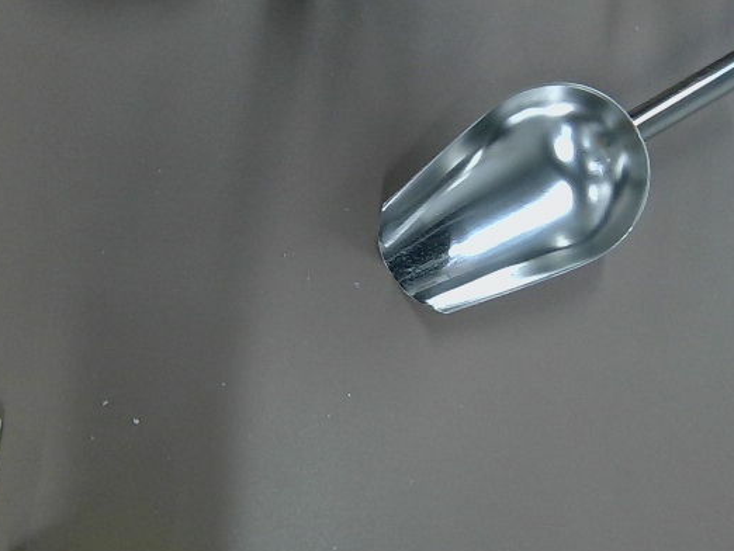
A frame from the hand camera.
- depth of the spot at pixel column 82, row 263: 0.366 m
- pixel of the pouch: no pouch visible
